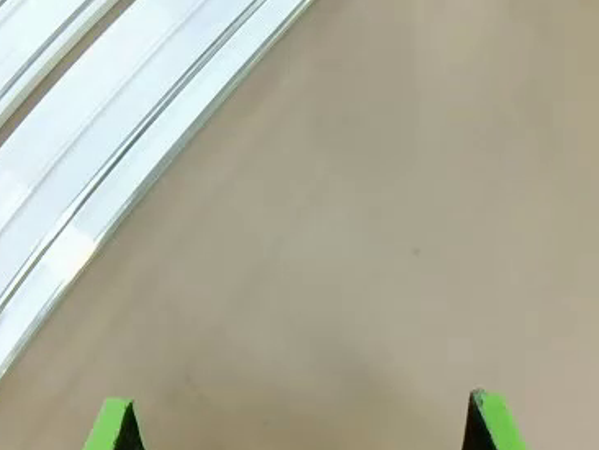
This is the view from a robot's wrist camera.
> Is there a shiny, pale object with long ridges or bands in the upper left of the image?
Yes, a shiny, pale object with long ridges or bands is in the upper left.
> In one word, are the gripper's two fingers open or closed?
Open
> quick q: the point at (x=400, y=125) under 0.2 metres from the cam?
no
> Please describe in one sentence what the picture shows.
The picture shows a mostly bare beige surface with a glossy white and silver banded object crossing the upper-left corner and two green and black gripper fingertips at the bottom edge.
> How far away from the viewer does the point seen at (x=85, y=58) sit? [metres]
In camera coordinates, the point seen at (x=85, y=58) has a depth of 0.257 metres.
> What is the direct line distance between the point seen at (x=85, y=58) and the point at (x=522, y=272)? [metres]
The 3D distance between the point seen at (x=85, y=58) and the point at (x=522, y=272) comes to 0.231 metres.
